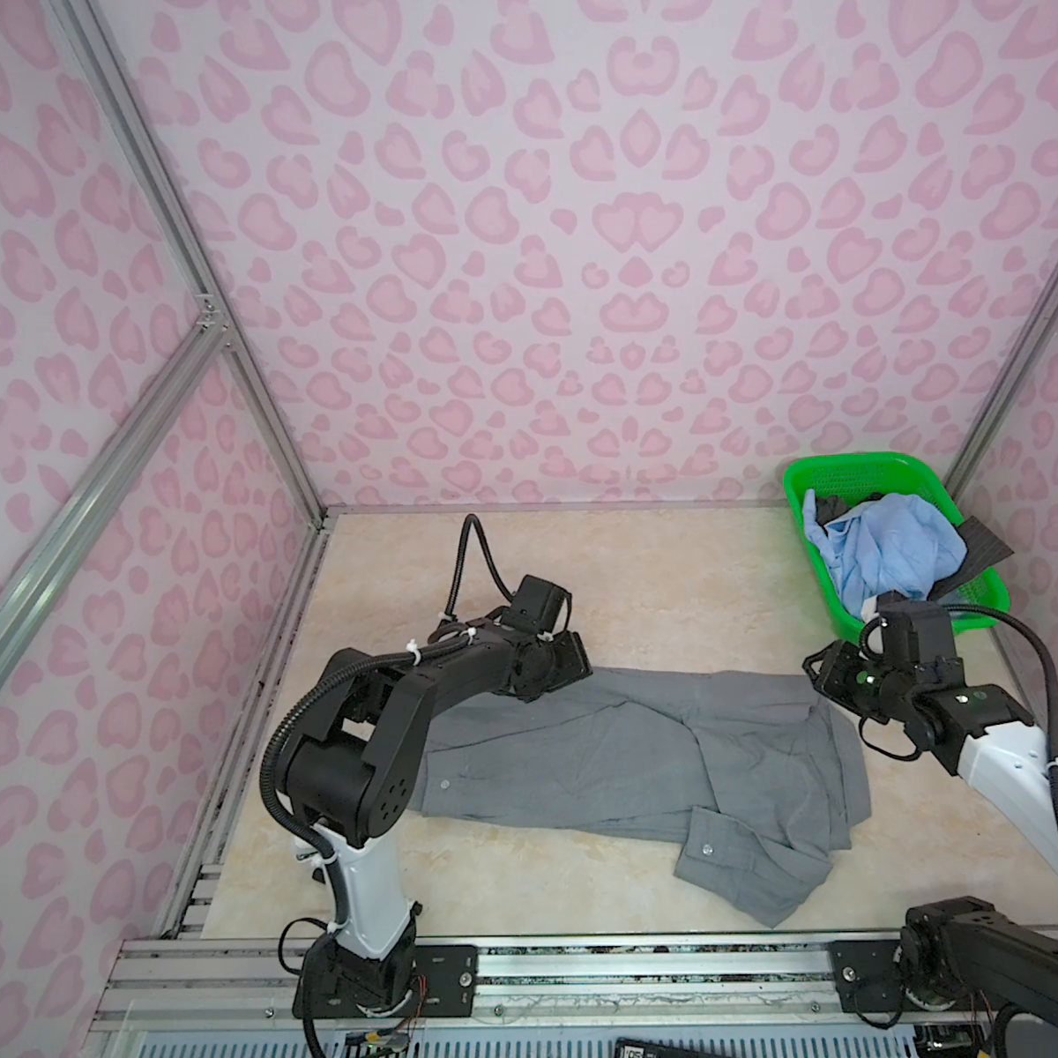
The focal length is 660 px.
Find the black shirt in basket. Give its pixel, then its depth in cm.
(983, 550), 100.9 cm
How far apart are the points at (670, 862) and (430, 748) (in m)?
0.357
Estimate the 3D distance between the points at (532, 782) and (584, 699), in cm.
14.0
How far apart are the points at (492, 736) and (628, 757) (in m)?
0.193
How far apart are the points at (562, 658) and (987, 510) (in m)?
0.810
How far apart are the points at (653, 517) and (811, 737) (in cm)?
48.5
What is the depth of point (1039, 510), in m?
1.024
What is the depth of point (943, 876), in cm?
82.1
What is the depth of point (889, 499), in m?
1.058
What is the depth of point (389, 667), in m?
0.552
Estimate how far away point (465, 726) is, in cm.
93.3
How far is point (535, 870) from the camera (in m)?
0.833
